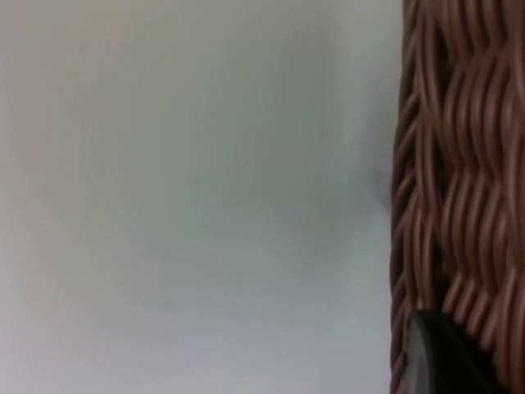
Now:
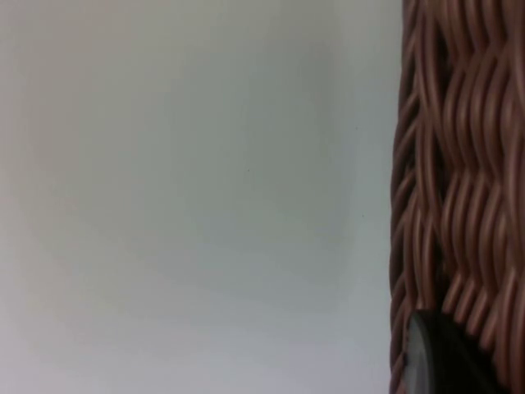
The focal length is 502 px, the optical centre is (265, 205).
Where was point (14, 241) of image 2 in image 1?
[7, 233]
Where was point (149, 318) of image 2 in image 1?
[145, 311]
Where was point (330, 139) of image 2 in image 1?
[326, 130]
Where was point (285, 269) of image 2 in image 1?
[280, 261]
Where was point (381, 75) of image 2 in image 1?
[377, 66]
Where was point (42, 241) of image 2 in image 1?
[36, 233]
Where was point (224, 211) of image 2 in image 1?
[219, 203]
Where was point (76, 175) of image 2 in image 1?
[70, 166]
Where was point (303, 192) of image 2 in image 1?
[299, 184]
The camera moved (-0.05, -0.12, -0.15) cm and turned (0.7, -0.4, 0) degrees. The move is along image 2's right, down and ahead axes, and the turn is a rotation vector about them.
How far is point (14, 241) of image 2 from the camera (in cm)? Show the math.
Match in image 1: (7, 233)
Lens distortion: small
Corrected for the turn = (7, 233) rotated by (-0.7, 0.4, 0) degrees = (11, 239)
Disparity in x = 11 − 14 = -3 px, too small to triangulate
Depth by eye ≈ 29.4 cm
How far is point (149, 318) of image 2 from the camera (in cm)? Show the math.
Match in image 1: (145, 311)
Lens distortion: small
Corrected for the turn = (145, 311) rotated by (-0.7, 0.4, 0) degrees = (148, 317)
Disparity in x = 148 − 149 = -1 px, too small to triangulate
Depth by eye ≈ 32.5 cm
